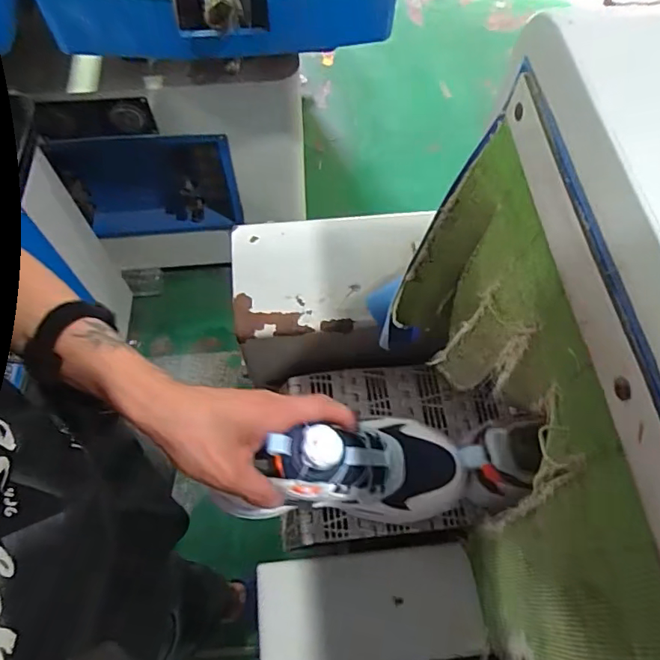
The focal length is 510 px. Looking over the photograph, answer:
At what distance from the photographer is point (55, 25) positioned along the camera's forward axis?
31.56 inches

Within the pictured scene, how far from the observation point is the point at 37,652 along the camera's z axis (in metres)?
0.415

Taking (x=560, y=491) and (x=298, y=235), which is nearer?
(x=560, y=491)

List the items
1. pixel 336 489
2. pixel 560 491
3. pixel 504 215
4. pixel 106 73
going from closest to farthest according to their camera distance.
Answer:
pixel 560 491 < pixel 504 215 < pixel 336 489 < pixel 106 73

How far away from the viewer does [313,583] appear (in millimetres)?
422

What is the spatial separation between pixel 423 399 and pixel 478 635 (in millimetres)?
199

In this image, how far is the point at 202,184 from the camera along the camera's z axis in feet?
4.410

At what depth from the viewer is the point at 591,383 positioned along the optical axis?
0.828 ft

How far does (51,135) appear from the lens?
1.110 metres

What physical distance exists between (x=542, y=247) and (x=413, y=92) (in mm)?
1852

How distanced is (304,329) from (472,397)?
0.600 ft

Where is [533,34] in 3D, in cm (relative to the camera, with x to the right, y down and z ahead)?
(11.7, -17.1, 29.7)

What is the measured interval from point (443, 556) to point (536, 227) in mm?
279

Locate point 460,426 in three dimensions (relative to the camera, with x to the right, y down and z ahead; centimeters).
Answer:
(12.3, 9.1, 48.5)

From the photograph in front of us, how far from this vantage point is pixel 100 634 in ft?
1.456

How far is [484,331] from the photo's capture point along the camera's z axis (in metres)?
0.370

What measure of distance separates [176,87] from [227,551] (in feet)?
3.391

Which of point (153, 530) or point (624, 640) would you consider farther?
point (153, 530)

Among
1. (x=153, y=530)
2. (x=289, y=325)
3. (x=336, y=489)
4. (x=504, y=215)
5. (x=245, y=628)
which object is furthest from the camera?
(x=245, y=628)

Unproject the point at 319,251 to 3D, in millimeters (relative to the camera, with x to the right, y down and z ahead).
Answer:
(-10, -76, 496)

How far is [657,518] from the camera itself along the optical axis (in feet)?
0.708

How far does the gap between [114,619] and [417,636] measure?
0.268 meters
